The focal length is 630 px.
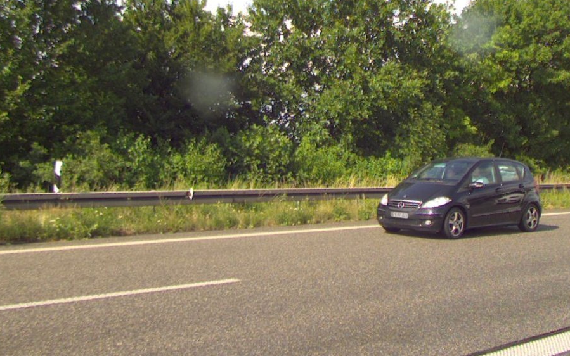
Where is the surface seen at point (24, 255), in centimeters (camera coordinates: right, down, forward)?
(-381, 109, 921)

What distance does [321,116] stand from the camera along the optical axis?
23633 mm

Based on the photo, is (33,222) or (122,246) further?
(33,222)

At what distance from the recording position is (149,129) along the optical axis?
18.5 m

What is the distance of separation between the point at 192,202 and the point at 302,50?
1197cm

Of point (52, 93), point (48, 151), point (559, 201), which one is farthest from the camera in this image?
point (559, 201)

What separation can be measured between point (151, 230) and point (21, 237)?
97.2 inches

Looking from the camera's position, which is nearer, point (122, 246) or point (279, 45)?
point (122, 246)

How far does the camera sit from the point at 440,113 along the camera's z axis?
23949 millimetres

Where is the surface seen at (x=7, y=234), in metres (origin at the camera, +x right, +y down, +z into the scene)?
(-4.90, 0.95, 11.11)

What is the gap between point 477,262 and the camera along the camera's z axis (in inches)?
357

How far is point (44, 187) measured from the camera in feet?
48.0

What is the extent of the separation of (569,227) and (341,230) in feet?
17.0

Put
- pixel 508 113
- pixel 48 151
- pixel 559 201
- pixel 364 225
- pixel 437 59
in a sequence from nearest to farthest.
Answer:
pixel 364 225 → pixel 48 151 → pixel 559 201 → pixel 437 59 → pixel 508 113

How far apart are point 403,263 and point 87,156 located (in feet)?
30.1

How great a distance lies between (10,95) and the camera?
47.0ft

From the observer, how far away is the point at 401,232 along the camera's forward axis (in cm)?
1273

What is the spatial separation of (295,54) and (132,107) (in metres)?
6.92

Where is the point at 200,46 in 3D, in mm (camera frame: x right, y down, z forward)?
(-2758, -4105, 20226)

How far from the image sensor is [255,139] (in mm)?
18302

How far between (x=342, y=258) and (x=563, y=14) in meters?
22.7

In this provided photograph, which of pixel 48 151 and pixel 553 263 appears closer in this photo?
pixel 553 263

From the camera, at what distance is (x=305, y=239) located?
1131cm
